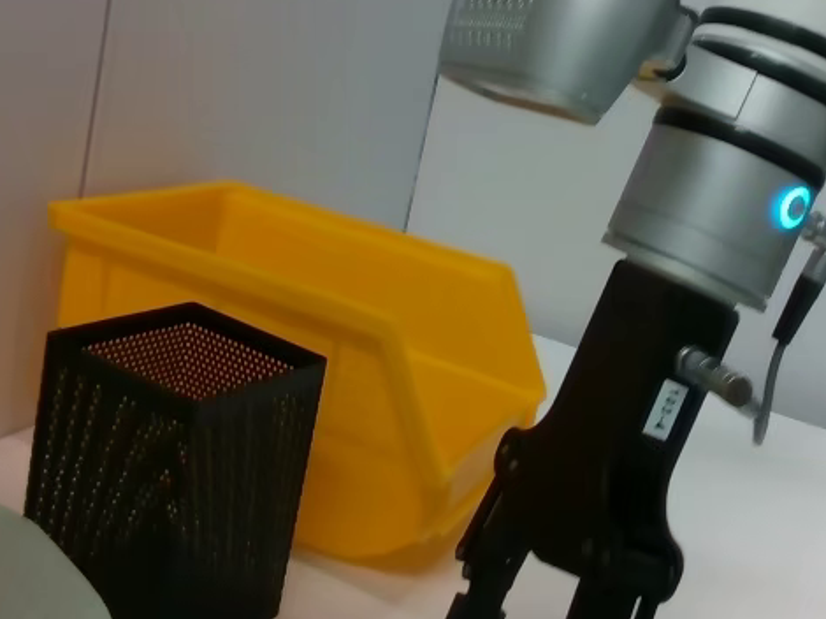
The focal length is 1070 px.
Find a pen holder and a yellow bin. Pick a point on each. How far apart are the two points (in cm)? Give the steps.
Pen holder: at (173, 484), depth ≈ 35.9 cm
Yellow bin: at (322, 306), depth ≈ 45.4 cm
Offset across the image ≈ 6.1 cm
Depth offset = 45.4 - 35.9 = 9.5 cm
Distance = √(offset across the image² + depth offset²) = √(6.1² + 9.5²) = 11.3 cm
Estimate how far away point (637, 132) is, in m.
0.85
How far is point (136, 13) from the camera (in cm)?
53.3
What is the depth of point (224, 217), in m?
0.61
